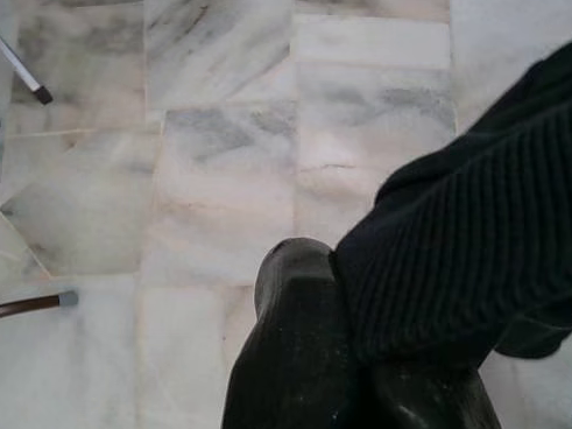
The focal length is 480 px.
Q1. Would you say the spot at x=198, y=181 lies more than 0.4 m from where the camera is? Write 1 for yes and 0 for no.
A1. 1

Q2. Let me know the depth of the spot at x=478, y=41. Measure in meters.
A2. 0.857 m

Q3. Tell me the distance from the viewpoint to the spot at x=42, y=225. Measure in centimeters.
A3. 87.8 cm

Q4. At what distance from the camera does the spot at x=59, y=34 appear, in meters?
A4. 1.070 m

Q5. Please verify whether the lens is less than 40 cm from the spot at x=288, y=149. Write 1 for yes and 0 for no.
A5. 0

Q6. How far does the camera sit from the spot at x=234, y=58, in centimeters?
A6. 94.1 cm

